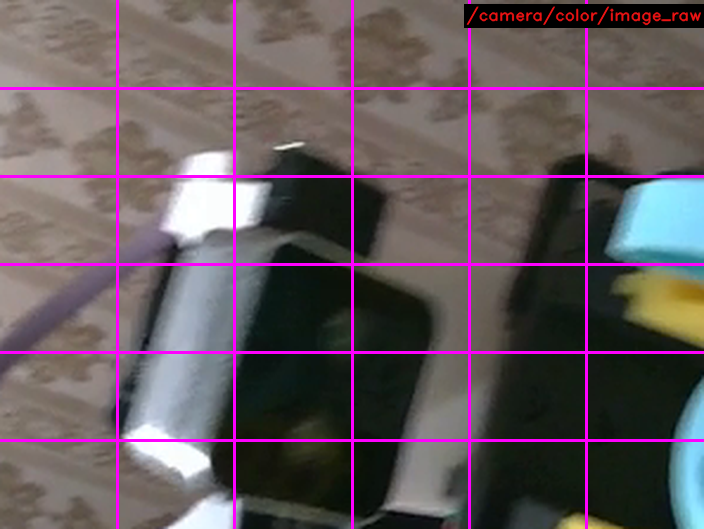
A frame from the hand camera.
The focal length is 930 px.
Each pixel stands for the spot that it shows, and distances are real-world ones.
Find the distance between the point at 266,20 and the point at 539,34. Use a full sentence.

Going straight from the point at 266,20 to the point at 539,34 covers 19.5 centimeters.

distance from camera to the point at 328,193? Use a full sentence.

The depth of the point at 328,193 is 16.0 centimeters.

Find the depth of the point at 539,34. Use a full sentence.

The distance between the lens and the point at 539,34 is 67.8 centimeters.

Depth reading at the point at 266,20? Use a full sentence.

The z-distance from the camera to the point at 266,20 is 64.6 centimeters.

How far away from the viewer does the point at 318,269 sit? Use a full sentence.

The distance from the camera to the point at 318,269 is 14.4 centimeters.

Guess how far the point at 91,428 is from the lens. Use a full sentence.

From the viewpoint of this photo, the point at 91,428 is 70.4 centimeters away.

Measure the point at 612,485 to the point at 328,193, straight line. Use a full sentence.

The distance from the point at 612,485 to the point at 328,193 is 7.7 centimeters.

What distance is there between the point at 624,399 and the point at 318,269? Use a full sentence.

The distance separating the point at 624,399 and the point at 318,269 is roughly 6.8 centimeters.

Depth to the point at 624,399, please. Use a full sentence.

From where the picture was taken, the point at 624,399 is about 17.4 centimeters away.

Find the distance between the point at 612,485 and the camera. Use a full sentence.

In this image, the depth of the point at 612,485 is roughly 17.3 centimeters.

